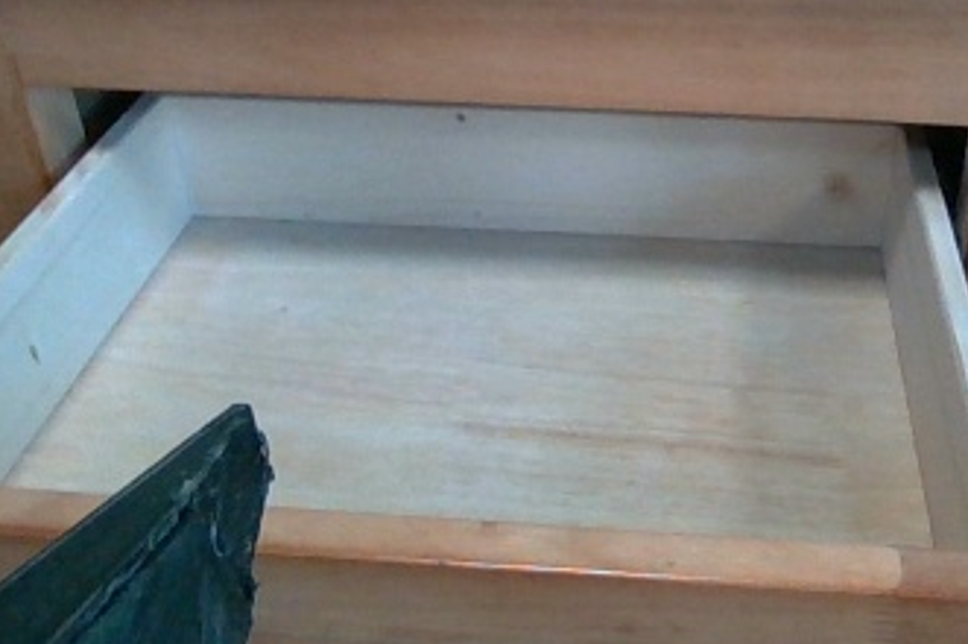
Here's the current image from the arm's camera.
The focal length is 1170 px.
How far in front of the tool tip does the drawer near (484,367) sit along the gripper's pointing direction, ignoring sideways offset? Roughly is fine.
Around 11in
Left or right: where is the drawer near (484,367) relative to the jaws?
Left
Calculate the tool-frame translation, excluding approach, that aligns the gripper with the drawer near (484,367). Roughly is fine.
Left by 3in, then down by 9in
